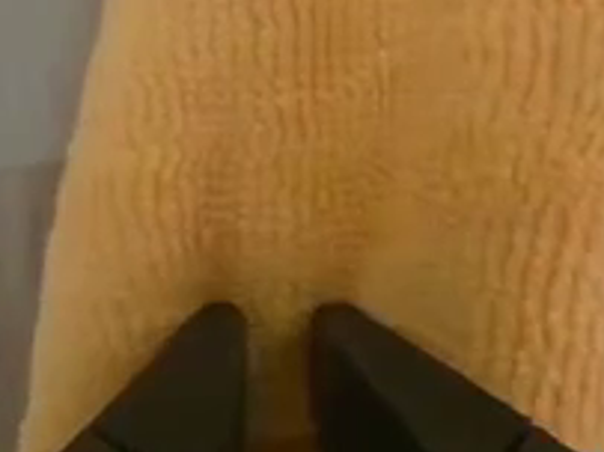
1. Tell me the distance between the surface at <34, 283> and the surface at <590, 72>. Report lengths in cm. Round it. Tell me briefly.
roughly 6 centimeters
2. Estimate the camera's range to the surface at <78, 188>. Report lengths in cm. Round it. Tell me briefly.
About 10 centimeters.
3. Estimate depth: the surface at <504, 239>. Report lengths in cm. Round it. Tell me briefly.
Roughly 11 centimeters.
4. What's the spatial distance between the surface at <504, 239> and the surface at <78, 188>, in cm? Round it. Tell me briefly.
My estimate is 5 centimeters.
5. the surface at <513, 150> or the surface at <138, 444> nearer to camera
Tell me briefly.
The surface at <138, 444>, I think.
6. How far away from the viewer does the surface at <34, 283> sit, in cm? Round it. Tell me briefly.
I'd estimate 10 centimeters.
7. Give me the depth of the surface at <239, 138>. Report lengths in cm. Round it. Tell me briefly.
Roughly 10 centimeters from the viewpoint.
